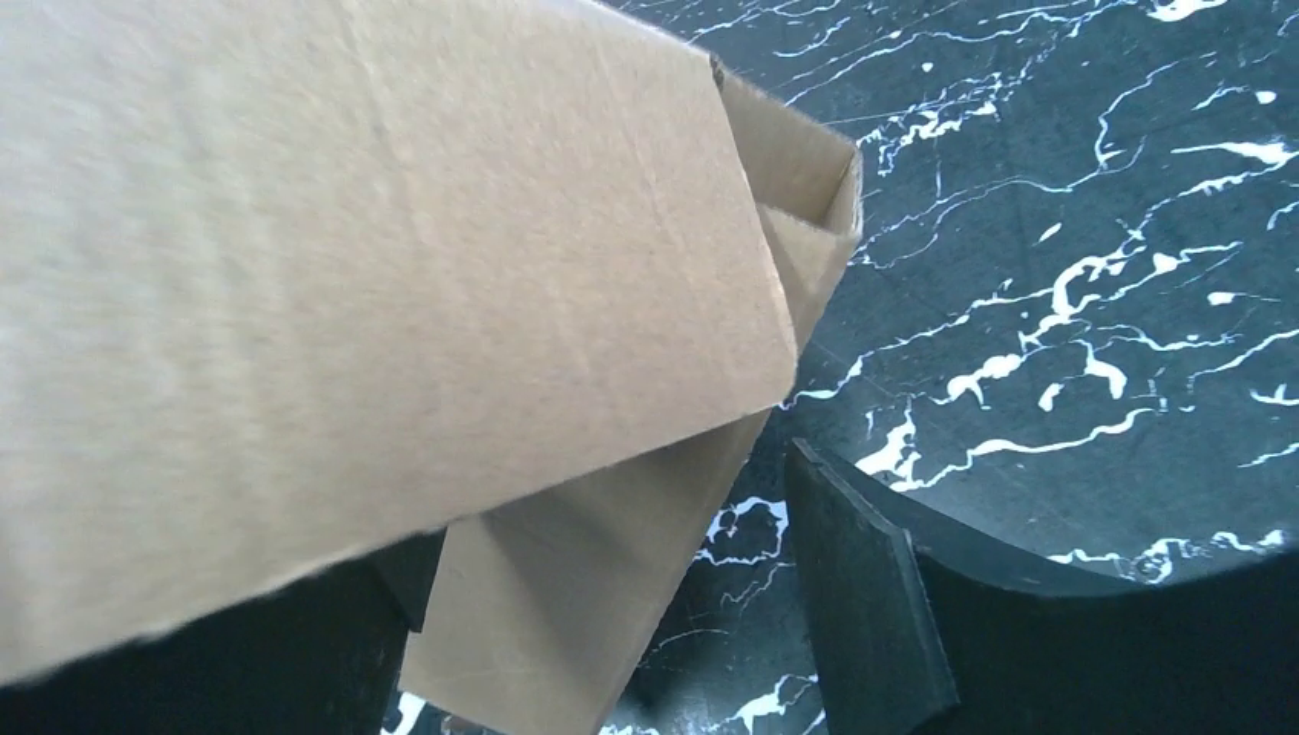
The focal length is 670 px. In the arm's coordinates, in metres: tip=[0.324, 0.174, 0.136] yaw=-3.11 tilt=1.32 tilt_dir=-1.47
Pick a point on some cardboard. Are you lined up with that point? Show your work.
Cardboard: at (561, 567)
Where the gripper would land if lowered straight down: (715, 548)
Gap right in the image ≈ -0.017 m
Gap up in the image ≈ -0.021 m
Image right, in the arm's axes = (cos(yaw), sin(yaw)) = (cos(-3.11), sin(-3.11)) = (-1.000, -0.032)
Image up, in the arm's axes = (-sin(yaw), cos(yaw)) = (0.032, -1.000)
Move = gap right · image right + gap up · image up = -0.017 · (-1.000, -0.032) + (-0.021) · (0.032, -1.000) = (0.016, 0.022) m
Target = tip + move = (0.324, 0.174) + (0.016, 0.022) = (0.340, 0.196) m
Distance to move = √(0.016² + 0.022²) = 0.027 m
Lined up (within 0.02 m)? 0.027 ≥ 0.02, so no
